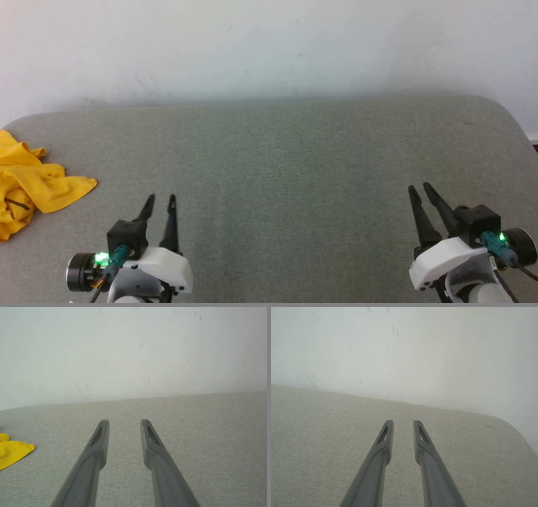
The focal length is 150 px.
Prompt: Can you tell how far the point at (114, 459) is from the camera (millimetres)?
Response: 256 mm

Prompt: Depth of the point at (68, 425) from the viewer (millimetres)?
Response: 342 mm

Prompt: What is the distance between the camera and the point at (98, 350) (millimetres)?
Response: 492 mm

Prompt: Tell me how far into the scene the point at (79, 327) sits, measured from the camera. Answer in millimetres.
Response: 449 mm

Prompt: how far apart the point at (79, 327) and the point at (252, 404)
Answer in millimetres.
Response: 537 mm

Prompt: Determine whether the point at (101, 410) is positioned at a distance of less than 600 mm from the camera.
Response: yes

